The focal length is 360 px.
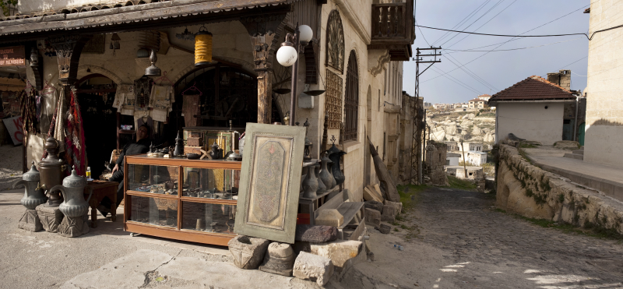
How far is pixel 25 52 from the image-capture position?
7352 mm

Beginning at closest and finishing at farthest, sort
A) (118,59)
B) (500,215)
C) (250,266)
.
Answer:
(250,266) → (118,59) → (500,215)

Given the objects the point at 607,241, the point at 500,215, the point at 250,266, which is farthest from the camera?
the point at 500,215

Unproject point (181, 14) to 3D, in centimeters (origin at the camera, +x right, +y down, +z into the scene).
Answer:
(-181, -181, 507)

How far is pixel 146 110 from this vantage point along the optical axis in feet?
26.2

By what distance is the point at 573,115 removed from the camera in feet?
67.7

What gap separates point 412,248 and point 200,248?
4096 millimetres

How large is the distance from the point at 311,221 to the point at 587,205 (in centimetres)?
639

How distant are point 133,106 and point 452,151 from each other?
198 ft

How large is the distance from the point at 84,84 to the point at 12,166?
5.23 meters

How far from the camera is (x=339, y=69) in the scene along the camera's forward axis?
7637 millimetres

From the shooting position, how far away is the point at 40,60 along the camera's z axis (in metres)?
7.80

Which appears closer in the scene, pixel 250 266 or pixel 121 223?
pixel 250 266

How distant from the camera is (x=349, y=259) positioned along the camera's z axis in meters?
4.15

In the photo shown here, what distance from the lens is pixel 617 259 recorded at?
5.73 metres

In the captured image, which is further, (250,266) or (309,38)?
(309,38)

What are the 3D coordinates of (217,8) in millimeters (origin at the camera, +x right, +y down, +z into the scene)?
(-1237, -1797, 4809)

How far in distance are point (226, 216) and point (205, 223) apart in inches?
12.8

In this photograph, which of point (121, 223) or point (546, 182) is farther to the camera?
point (546, 182)

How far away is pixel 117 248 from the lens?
15.4ft

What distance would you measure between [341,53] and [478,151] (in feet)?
188

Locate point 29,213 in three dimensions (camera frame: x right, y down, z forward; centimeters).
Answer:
(-409, 101, 530)

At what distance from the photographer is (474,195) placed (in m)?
18.2
